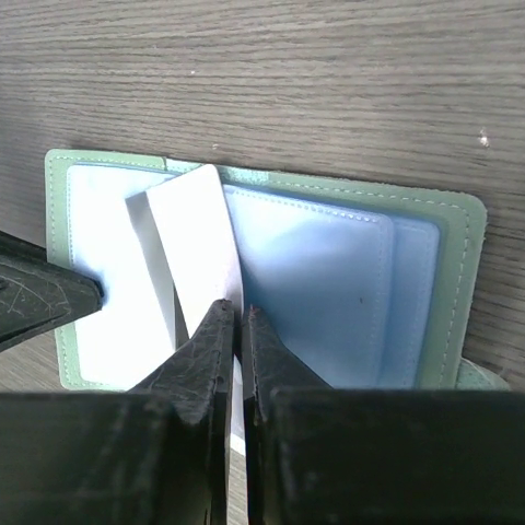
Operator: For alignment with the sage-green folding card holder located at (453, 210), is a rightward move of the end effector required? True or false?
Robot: true
